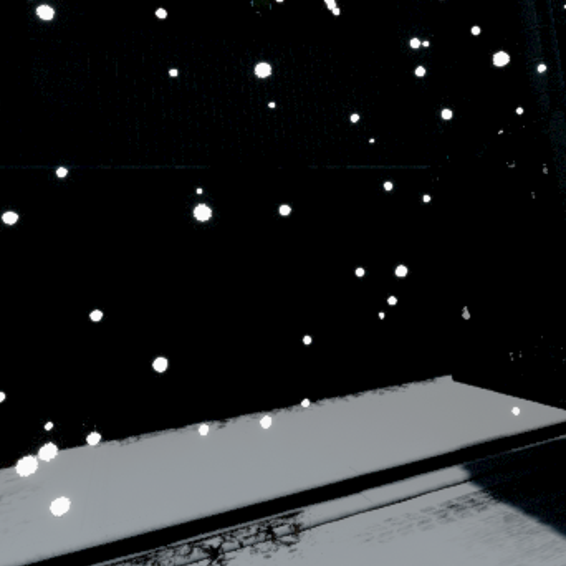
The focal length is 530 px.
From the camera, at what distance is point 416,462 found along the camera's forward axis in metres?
7.00

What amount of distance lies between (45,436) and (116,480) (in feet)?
9.05

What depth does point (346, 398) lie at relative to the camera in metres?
11.2

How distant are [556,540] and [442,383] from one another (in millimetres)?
6413

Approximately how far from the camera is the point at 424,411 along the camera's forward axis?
30.5ft

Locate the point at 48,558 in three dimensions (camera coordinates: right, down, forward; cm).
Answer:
(-213, 254, 596)

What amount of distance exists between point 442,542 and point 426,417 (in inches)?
140

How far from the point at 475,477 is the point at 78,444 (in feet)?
22.2

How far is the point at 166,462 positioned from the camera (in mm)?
8530

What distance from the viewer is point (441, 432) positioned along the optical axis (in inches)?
313

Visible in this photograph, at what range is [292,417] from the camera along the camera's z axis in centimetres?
1015

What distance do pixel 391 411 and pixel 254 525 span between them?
157 inches

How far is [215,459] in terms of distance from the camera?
8313mm

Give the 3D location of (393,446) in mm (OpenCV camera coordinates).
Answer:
(1619, 2220, 7681)

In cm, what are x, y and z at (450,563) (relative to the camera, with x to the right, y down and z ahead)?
(157, 248, 502)

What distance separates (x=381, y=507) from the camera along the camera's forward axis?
21.1ft

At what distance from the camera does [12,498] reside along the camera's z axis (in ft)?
26.0

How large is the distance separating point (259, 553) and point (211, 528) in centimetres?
73
